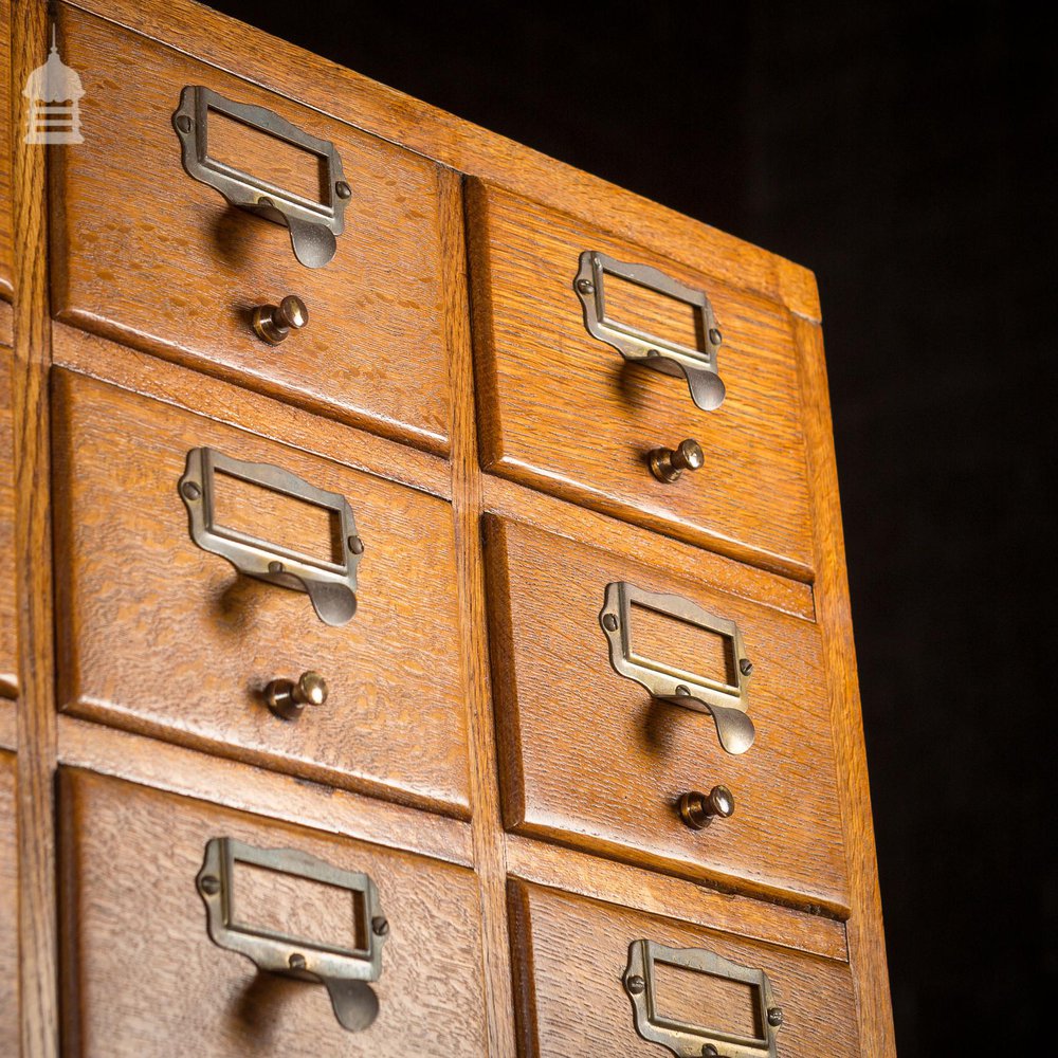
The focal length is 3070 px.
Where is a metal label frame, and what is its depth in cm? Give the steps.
Pixel: (255, 188)
Endpoints: (181, 102), (340, 233)
Size in the image = sqrt((340 - 181)^2 + (233 - 102)^2) = 206 px
Real size: about 8.1 cm
Depth = focal length * real size / size in the image = 3070 * 8.1 / 206 = 120.7 cm
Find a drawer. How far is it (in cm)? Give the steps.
Pixel: (253, 627)
Endpoints: (53, 462), (466, 748)
Size in the image = sqrt((466 - 53)^2 + (748 - 462)^2) = 502 px
Real size: about 18.6 cm
Depth = focal length * real size / size in the image = 3070 * 18.6 / 502 = 113.7 cm
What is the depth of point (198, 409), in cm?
116.0
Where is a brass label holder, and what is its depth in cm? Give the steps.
Pixel: (298, 950)
Endpoints: (205, 857), (377, 997)
Size in the image = sqrt((377 - 205)^2 + (997 - 857)^2) = 222 px
Real size: about 7.8 cm
Depth = focal length * real size / size in the image = 3070 * 7.8 / 222 = 107.9 cm
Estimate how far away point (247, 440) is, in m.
1.171
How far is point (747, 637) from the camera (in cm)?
132.9
